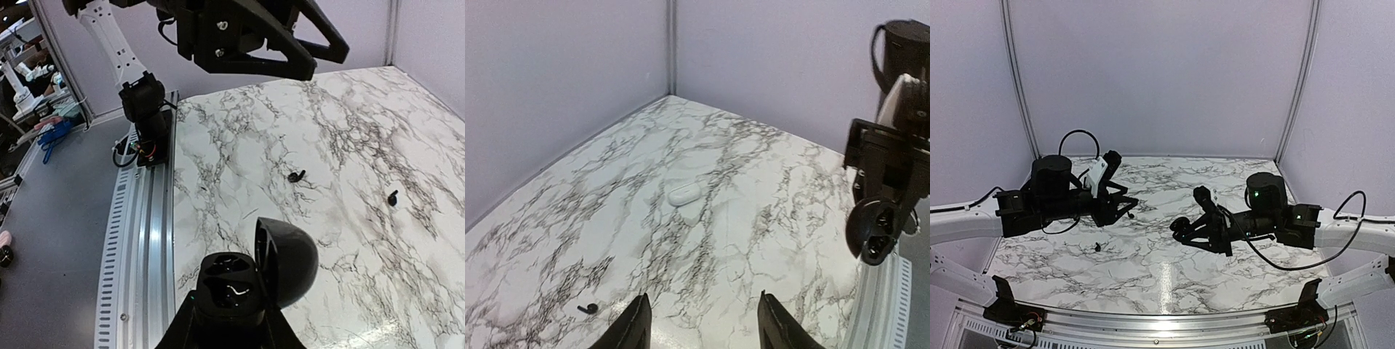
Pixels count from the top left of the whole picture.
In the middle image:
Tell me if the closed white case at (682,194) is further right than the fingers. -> No
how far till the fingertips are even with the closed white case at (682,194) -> 34.4 cm
